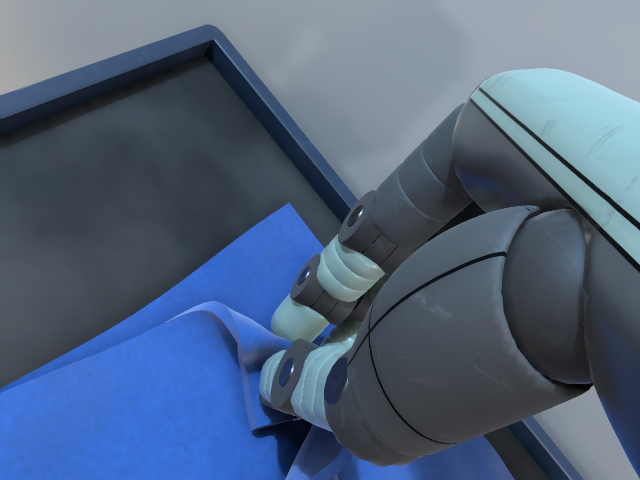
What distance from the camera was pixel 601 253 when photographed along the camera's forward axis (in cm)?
8.0

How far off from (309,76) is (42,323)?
0.19 meters

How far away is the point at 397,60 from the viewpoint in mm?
276

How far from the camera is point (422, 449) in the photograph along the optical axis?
0.388ft

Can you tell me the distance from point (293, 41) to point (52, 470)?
0.748 feet

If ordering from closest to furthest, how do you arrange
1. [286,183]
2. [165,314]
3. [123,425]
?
[123,425], [165,314], [286,183]

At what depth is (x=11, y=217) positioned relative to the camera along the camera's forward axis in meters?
0.19

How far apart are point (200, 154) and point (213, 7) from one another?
11.7 centimetres

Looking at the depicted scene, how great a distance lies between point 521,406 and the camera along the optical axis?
98 mm

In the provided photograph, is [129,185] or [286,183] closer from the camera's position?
[129,185]

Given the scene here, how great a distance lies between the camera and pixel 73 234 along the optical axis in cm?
20.2

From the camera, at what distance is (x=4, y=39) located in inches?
17.61

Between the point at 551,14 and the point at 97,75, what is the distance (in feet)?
0.59

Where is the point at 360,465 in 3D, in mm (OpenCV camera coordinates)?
(16, 87, 224)

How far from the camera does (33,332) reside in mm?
182

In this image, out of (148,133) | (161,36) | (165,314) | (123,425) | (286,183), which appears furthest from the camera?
(161,36)

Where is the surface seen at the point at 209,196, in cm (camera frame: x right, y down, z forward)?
(-4.6, -1.8, 24.2)

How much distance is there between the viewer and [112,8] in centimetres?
36.5

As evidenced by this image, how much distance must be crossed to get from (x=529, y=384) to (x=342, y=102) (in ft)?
0.77

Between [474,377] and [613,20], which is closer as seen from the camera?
[474,377]

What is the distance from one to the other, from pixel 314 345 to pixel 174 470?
0.197 ft

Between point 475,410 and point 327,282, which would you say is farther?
point 327,282

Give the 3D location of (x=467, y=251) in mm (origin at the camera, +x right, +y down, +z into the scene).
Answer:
(24, 2, 97)
